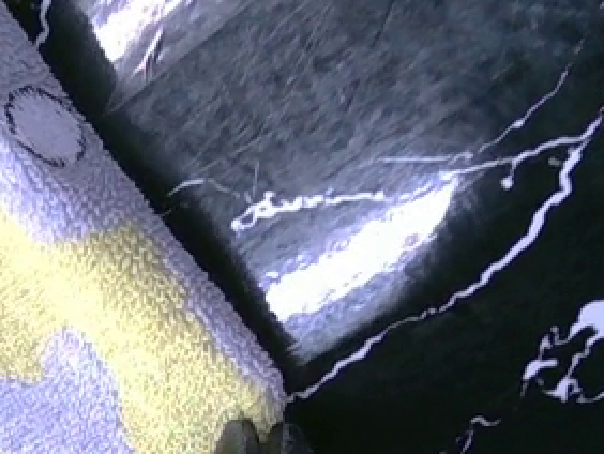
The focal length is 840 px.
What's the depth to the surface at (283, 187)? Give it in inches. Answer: 5.4 inches
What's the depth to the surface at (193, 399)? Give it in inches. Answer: 5.5 inches
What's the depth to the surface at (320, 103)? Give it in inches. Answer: 5.2 inches
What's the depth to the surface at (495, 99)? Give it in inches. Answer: 4.9 inches
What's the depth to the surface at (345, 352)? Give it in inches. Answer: 5.5 inches
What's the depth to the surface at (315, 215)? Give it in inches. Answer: 5.4 inches
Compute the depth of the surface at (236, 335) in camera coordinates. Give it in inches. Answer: 5.6 inches
